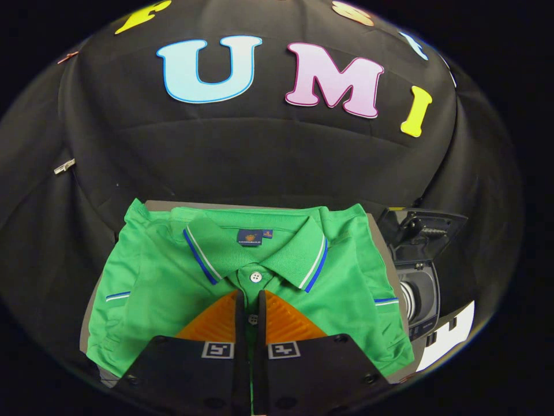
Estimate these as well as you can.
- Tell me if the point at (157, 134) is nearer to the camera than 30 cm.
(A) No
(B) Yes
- A
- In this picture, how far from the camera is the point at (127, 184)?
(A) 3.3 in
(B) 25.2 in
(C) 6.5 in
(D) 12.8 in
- B
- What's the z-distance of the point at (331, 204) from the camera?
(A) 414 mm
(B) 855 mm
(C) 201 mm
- B
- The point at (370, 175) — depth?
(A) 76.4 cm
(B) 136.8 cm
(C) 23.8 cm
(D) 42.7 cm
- A
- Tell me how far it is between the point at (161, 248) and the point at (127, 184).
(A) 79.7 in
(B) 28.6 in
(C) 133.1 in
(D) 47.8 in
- B
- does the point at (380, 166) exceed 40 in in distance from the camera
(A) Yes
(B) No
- B
